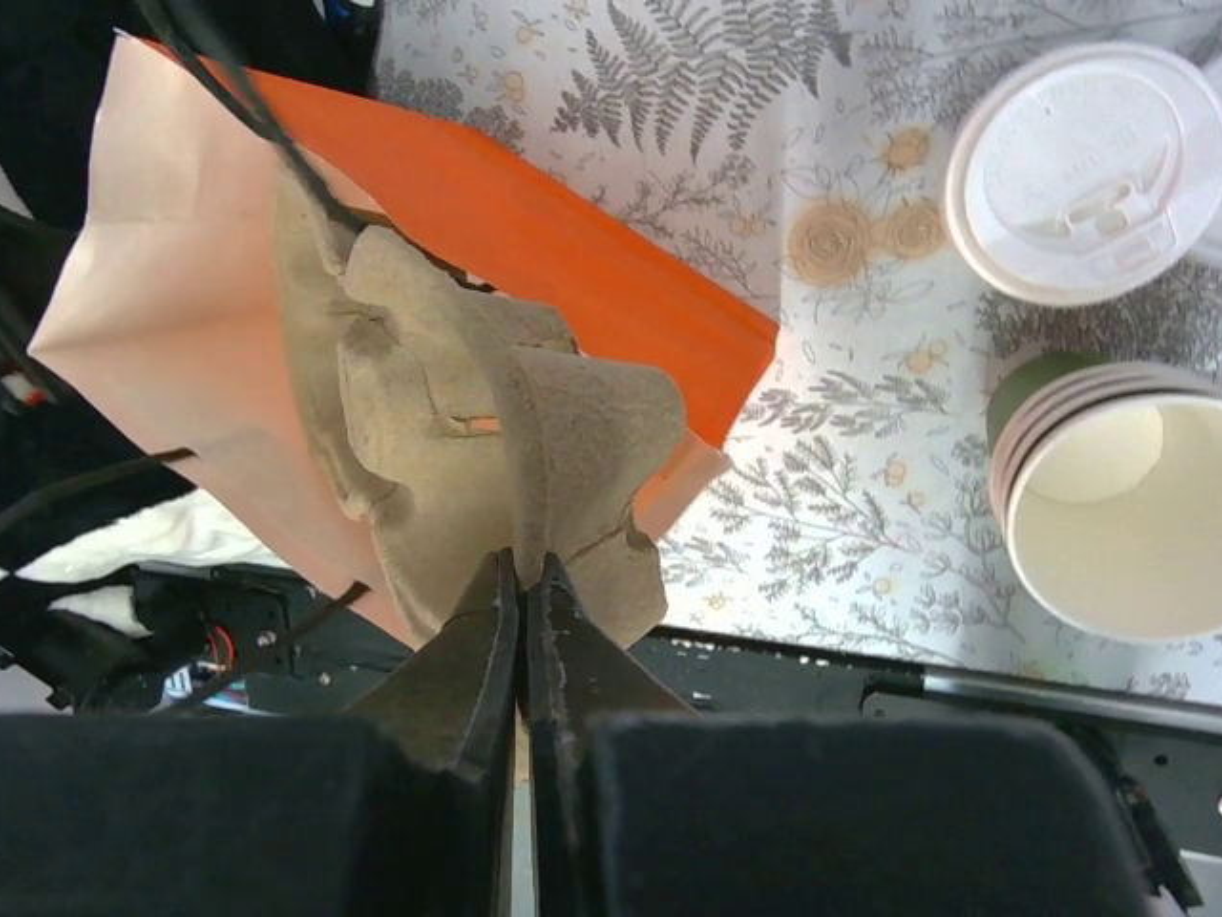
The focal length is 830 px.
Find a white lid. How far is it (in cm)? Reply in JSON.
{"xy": [1087, 174], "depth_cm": 28.9}
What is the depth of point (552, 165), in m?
0.466
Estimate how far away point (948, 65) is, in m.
0.390
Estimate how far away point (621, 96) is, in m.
0.444
